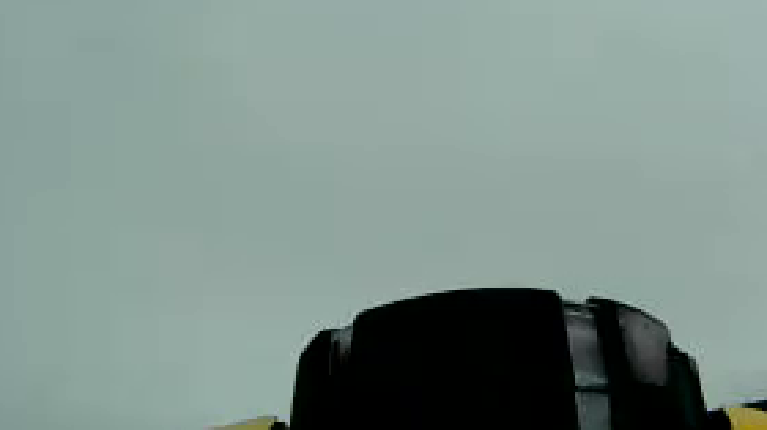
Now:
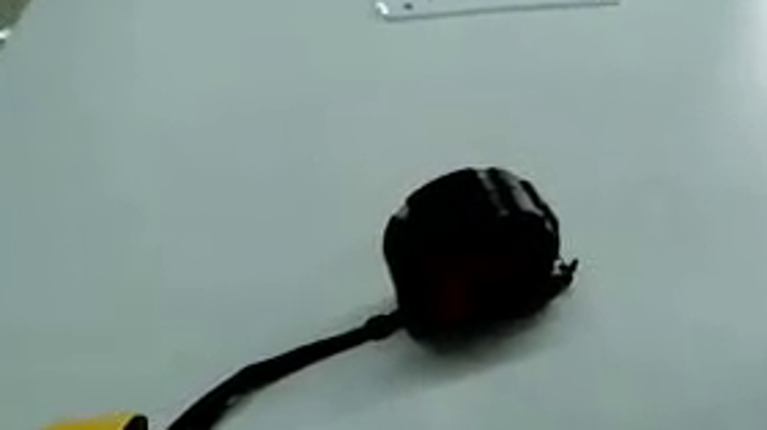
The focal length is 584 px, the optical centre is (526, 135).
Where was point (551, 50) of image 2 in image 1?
[725, 31]
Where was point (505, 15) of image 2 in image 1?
out of view
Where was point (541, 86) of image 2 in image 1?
[697, 82]
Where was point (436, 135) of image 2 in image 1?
[497, 120]
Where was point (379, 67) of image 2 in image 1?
out of view
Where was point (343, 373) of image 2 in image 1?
out of view
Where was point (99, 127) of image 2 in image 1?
out of view
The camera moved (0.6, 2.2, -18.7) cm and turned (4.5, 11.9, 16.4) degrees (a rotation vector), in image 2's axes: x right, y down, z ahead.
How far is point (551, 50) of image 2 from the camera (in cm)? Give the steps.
Same point in image 1: (725, 31)
Lens distortion: too large to triangulate
Estimated depth ≈ 53.2 cm
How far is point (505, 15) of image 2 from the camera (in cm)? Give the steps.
Same point in image 1: out of view, so can't triangulate
Estimated depth ≈ 58.1 cm
